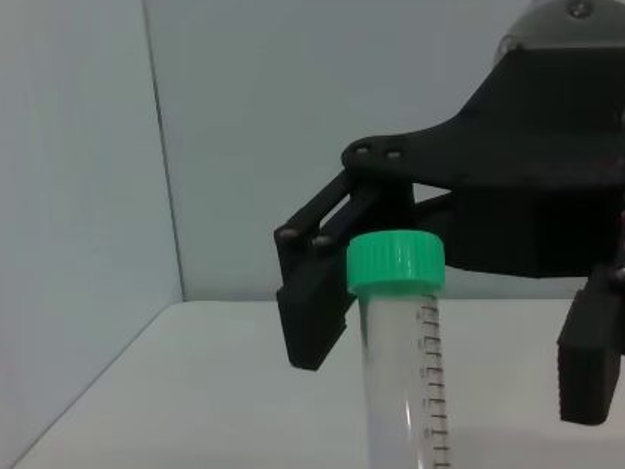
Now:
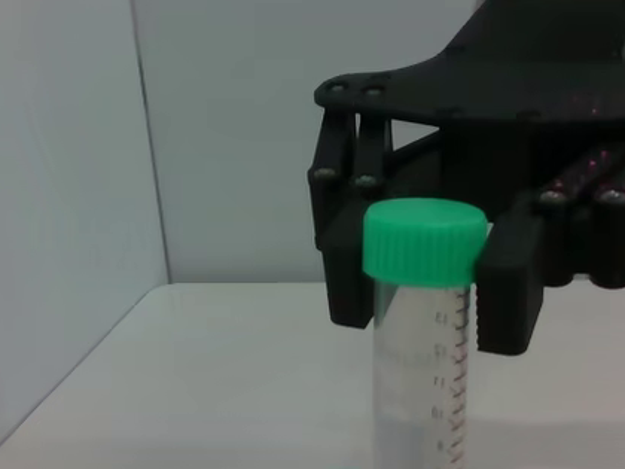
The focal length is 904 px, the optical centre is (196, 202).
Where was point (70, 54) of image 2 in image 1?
[86, 73]
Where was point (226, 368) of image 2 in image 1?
[242, 385]
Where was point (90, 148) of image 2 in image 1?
[105, 165]
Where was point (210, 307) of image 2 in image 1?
[226, 324]
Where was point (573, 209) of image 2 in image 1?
moved
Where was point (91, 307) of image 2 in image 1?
[107, 324]
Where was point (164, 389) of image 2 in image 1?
[180, 406]
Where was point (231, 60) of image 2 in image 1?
[245, 77]
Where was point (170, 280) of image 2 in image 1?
[185, 297]
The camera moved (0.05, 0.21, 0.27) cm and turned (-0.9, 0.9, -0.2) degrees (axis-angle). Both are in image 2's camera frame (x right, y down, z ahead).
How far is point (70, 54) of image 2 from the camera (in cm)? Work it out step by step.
Same point in image 1: (86, 73)
Lens distortion: small
With the camera's turn undone = (86, 73) rotated by (0.9, -0.9, 0.2) degrees = (72, 58)
Shift in y = 58 - 54 = 4 px, too small to triangulate
Estimated depth: about 69.7 cm
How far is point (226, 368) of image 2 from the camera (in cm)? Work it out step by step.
Same point in image 1: (242, 385)
Lens distortion: small
With the camera's turn undone = (242, 385) rotated by (0.9, -0.9, 0.2) degrees = (227, 370)
Shift in y = 370 - 368 = 2 px, too small to triangulate
Estimated depth: about 67.8 cm
